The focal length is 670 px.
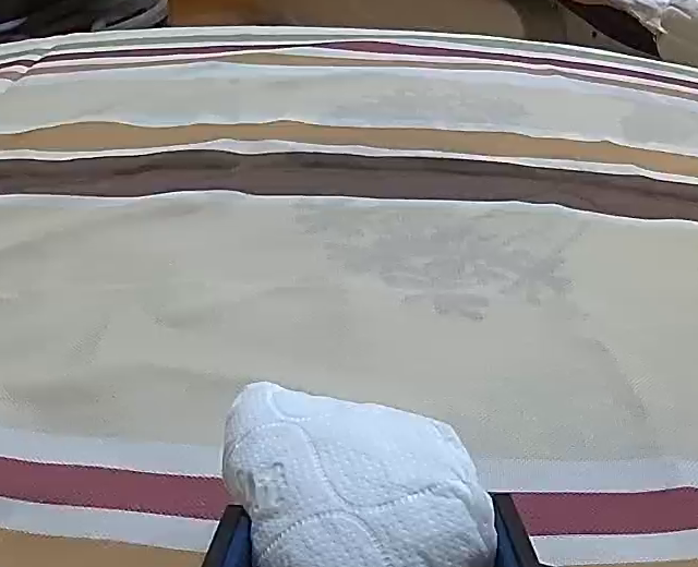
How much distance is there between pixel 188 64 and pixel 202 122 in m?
0.075

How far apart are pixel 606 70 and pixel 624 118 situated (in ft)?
0.228

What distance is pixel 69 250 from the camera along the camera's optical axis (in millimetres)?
213

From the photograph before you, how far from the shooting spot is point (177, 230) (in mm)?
222

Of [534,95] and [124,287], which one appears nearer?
[124,287]

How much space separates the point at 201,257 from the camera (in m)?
0.210

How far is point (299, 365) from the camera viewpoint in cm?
17.5

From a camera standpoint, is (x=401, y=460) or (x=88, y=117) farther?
(x=88, y=117)

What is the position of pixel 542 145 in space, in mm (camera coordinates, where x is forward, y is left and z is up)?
(275, -82, 60)

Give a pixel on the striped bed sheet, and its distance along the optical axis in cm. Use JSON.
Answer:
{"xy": [29, 301], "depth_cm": 19.3}

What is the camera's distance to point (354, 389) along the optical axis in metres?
0.170

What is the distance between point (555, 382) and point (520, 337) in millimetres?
18

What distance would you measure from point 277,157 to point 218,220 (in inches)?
1.83

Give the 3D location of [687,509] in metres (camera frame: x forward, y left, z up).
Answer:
(0.141, -0.083, -0.053)

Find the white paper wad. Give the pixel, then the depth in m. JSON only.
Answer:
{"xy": [357, 529], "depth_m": 0.094}

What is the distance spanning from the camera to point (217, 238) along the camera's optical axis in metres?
0.218

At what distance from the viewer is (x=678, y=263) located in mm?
215

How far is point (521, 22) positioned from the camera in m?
0.801

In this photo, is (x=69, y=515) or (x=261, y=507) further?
(x=69, y=515)
